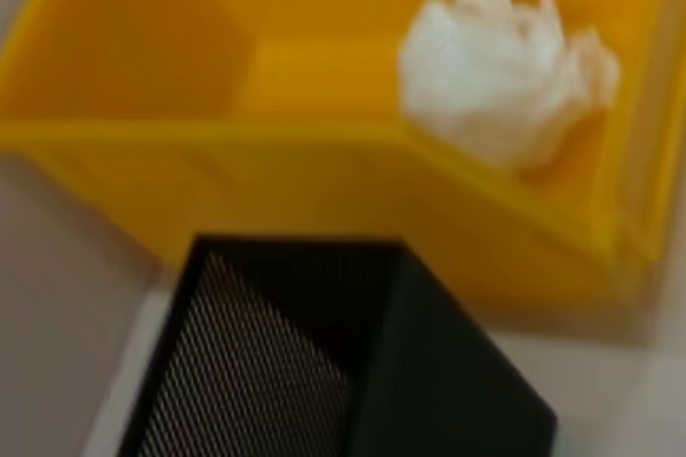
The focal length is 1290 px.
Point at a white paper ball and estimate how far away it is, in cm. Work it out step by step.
Pixel: (508, 77)
Endpoints: (415, 17), (580, 121)
Span in the image = √((580 − 415)² + (121 − 17)²) = 195 px
Physical span ≈ 6.7 cm
Depth = focal length × physical span / span in the image = 1290 × 6.7 / 195 = 44.3 cm
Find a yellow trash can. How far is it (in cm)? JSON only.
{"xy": [119, 30], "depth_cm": 50.9}
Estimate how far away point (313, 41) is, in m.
0.554
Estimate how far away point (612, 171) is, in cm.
37.4
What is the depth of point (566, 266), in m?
0.377
